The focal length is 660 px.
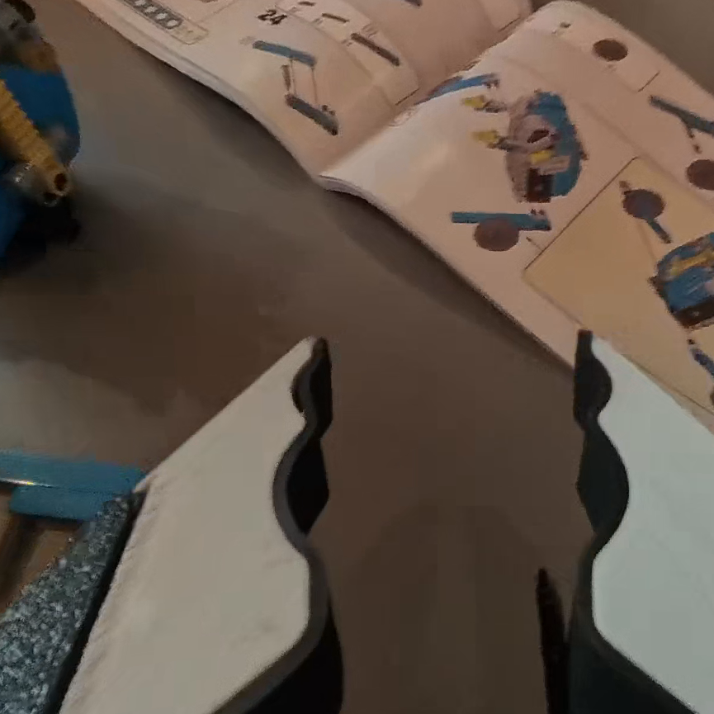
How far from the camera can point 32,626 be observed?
0.254 feet

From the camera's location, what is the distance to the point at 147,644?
0.073 metres

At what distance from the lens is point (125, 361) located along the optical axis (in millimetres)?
226

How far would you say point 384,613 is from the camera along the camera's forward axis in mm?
175

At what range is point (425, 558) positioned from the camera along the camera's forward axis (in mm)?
181

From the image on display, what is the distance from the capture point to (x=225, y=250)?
246 mm

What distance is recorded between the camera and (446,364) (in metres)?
0.212

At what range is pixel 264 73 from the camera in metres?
0.263
